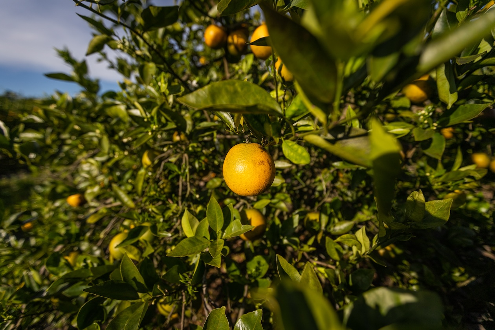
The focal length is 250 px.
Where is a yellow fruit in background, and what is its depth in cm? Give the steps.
Pixel: (248, 169)
Endpoints: (240, 143), (256, 194)
Size in pixels = sqrt((256 - 240)^2 + (194 - 143)^2) = 53 px
True size: about 7.6 cm
Distance from the camera = focal length * true size / size in pixels = 250 * 7.6 / 53 = 35.8 cm
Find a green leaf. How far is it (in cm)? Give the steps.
Pixel: (232, 98)
Endpoints: (177, 98), (277, 102)
Size in pixels = sqrt((277 - 177)^2 + (102 - 98)^2) = 100 px
True size: about 9.6 cm
Distance from the camera = focal length * true size / size in pixels = 250 * 9.6 / 100 = 24.0 cm
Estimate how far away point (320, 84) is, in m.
0.204
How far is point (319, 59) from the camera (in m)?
0.197
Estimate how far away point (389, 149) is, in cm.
18.2
